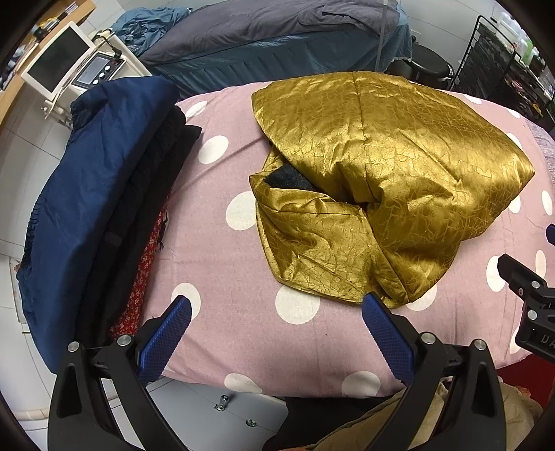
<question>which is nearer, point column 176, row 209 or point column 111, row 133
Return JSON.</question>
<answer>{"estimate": "point column 111, row 133"}</answer>
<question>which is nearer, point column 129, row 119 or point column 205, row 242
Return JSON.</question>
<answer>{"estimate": "point column 129, row 119"}</answer>
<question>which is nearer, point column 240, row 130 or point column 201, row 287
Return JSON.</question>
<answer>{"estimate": "point column 201, row 287"}</answer>
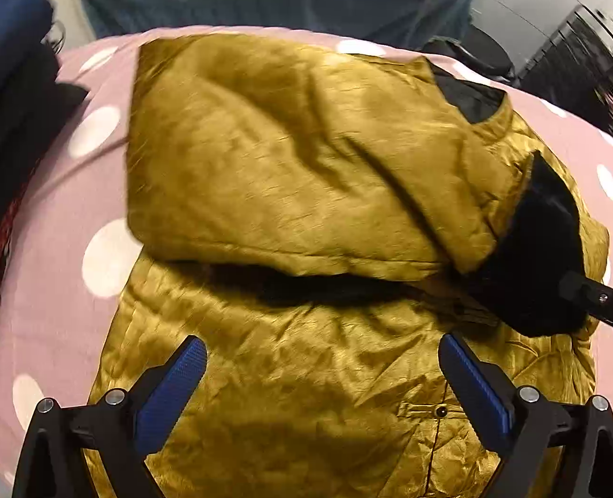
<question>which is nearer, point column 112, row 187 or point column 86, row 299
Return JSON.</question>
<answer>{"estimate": "point column 86, row 299"}</answer>
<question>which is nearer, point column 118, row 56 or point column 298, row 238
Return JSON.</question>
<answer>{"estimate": "point column 298, row 238"}</answer>
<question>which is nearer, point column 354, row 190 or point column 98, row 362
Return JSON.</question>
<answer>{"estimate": "point column 354, row 190"}</answer>
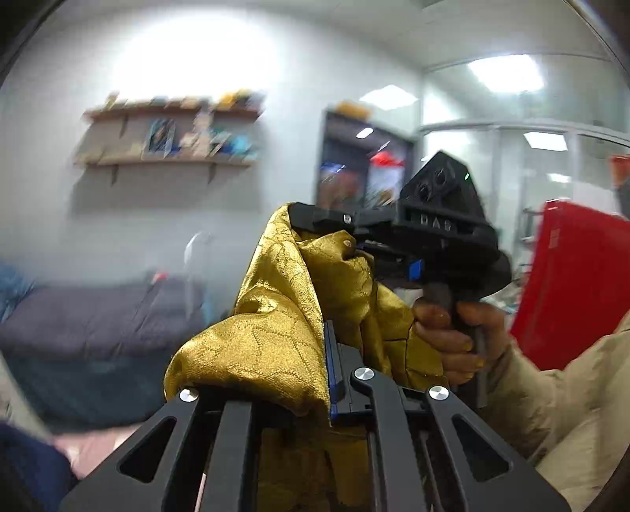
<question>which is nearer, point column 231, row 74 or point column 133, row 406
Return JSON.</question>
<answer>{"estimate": "point column 133, row 406"}</answer>
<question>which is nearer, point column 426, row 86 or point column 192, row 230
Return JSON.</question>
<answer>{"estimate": "point column 192, row 230"}</answer>
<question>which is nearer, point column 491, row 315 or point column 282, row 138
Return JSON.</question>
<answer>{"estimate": "point column 491, row 315"}</answer>
